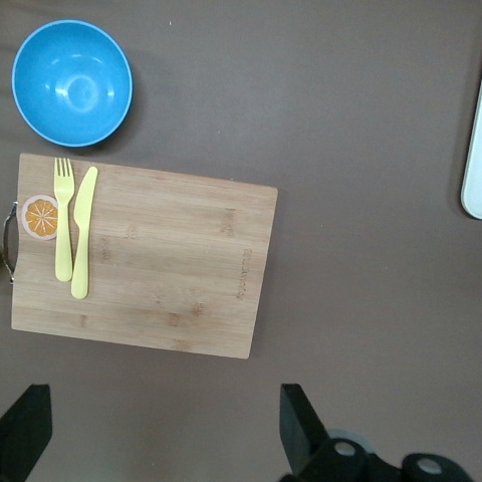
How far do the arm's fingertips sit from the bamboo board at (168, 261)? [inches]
About 13.8 inches.
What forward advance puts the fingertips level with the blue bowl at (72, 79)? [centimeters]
About 32.9 centimeters.
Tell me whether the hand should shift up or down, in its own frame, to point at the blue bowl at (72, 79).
Up.
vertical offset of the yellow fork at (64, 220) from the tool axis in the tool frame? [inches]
2.5 inches up.
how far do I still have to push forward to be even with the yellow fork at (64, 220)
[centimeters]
About 33.8 centimeters.
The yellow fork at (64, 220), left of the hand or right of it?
Left.
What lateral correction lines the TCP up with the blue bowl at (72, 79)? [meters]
0.134 meters to the left.
